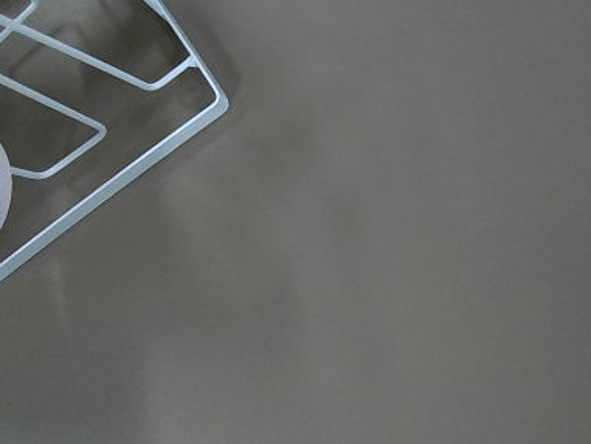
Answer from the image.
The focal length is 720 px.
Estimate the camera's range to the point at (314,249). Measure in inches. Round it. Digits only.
14
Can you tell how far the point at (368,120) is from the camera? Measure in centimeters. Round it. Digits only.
35
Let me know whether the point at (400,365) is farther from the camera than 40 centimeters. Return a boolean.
False
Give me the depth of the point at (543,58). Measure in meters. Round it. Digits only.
0.33
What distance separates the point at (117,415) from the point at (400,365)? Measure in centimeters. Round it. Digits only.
14
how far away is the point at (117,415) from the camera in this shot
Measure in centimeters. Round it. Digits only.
36
